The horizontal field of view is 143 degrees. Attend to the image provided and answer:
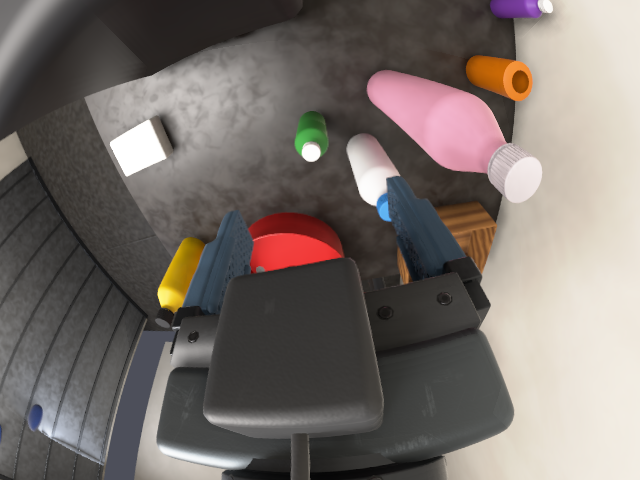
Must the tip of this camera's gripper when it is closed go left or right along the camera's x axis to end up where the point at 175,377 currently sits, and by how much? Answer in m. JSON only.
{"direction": "left", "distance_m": 0.041}

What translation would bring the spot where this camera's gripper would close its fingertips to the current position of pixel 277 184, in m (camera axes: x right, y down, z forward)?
(-0.086, -0.098, 0.363)

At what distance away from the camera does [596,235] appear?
0.795 feet

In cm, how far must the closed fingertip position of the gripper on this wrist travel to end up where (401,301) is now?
9.9

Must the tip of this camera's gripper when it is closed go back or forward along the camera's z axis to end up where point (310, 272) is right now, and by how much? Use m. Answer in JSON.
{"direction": "back", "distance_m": 0.103}

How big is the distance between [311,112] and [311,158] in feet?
0.479

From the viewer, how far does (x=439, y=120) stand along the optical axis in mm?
172

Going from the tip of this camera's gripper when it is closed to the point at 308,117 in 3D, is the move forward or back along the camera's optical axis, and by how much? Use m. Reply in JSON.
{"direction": "forward", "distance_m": 0.223}

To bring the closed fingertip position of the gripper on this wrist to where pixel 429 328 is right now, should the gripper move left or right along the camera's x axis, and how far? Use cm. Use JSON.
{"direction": "right", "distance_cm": 3.2}

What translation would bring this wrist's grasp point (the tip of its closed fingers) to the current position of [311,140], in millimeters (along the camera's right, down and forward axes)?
(-9, -116, 169)

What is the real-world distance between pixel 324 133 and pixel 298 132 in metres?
0.037

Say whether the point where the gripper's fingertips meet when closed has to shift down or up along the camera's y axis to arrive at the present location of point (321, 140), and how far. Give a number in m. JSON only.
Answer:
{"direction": "up", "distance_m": 0.118}

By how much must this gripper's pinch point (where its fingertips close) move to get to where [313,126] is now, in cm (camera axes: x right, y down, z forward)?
(-0.6, -14.1, 17.8)

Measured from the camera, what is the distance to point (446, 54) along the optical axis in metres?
0.340

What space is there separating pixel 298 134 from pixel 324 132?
37 mm

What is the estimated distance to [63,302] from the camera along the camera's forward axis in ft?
4.747

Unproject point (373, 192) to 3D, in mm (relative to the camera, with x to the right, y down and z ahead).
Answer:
(71, -63, 329)

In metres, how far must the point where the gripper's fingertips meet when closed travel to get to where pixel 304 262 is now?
0.515

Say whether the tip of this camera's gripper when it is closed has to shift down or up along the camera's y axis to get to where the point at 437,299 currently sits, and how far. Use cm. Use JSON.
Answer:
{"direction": "down", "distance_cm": 3.5}

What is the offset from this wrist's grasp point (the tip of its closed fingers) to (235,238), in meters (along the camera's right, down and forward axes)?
(-0.045, 0.017, -0.018)
